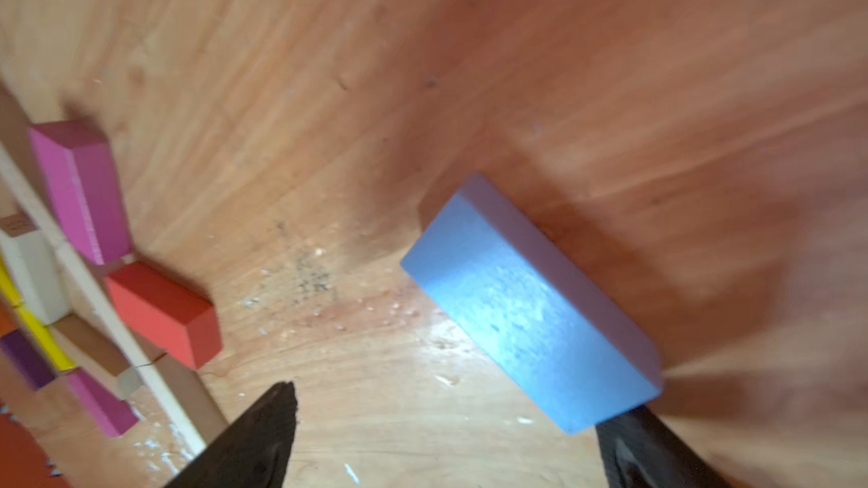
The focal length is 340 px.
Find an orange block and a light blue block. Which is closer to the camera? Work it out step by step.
Orange block: pixel (160, 309), depth ~ 16.4 cm
Light blue block: pixel (529, 307), depth ~ 7.8 cm
Comparison: 7.8 < 16.4
Closer: light blue block
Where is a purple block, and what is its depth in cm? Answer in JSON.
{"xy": [72, 151], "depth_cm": 14.7}
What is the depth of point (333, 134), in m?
0.104
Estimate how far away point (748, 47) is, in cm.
6.0
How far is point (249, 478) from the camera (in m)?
0.077
